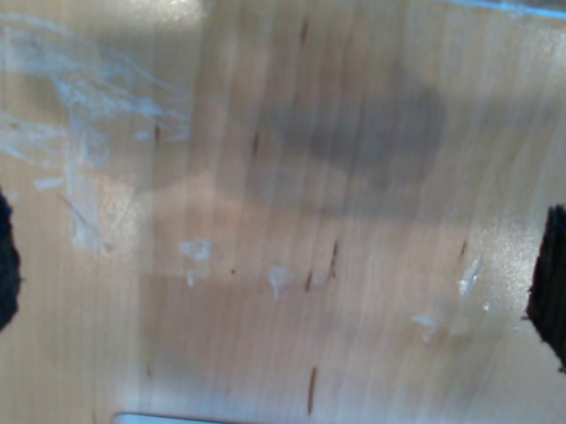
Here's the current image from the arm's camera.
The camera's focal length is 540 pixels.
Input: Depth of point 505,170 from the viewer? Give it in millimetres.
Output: 114 mm.
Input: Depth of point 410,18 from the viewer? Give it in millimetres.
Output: 101 mm.
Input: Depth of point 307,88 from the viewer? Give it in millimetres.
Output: 108 mm.
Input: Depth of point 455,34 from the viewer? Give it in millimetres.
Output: 102 mm.
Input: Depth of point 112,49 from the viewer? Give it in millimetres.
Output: 106 mm.
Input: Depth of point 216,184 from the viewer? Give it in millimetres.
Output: 118 mm.
